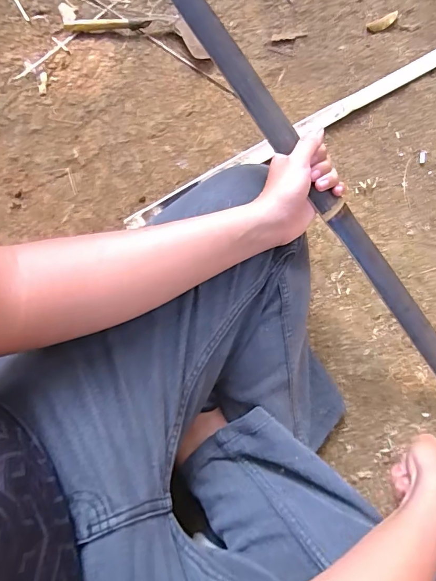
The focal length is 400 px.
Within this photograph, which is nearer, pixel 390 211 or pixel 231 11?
pixel 390 211

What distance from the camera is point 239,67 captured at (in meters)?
0.37

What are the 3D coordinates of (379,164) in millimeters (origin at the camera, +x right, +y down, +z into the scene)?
(320, -251, 724)

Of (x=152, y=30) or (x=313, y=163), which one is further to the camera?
(x=152, y=30)

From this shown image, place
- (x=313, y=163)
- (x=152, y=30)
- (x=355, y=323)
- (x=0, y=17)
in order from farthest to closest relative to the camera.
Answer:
(x=0, y=17) → (x=152, y=30) → (x=355, y=323) → (x=313, y=163)

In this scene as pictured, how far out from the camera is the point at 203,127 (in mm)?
798

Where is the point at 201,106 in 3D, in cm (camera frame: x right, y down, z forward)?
(-3.4, -40.2, 81.7)

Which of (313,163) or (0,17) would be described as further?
(0,17)

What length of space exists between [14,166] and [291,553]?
797 millimetres

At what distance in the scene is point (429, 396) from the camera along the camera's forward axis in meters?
0.60

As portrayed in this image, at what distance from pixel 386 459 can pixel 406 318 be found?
0.21 meters

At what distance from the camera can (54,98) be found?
34.56 inches

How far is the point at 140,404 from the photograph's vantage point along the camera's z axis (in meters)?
0.44

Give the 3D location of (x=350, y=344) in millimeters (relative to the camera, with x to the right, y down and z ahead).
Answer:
(211, 75, 636)

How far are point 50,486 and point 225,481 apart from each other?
19.8 centimetres

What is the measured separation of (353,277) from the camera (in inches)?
26.16

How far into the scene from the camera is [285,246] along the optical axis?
44.3 cm

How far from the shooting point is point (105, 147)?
2.669 feet

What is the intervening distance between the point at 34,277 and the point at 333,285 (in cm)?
46.2

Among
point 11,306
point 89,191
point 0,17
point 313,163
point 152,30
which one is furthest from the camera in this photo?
point 0,17

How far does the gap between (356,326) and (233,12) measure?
785 millimetres

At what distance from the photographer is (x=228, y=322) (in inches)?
17.88

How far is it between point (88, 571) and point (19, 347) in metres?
0.18
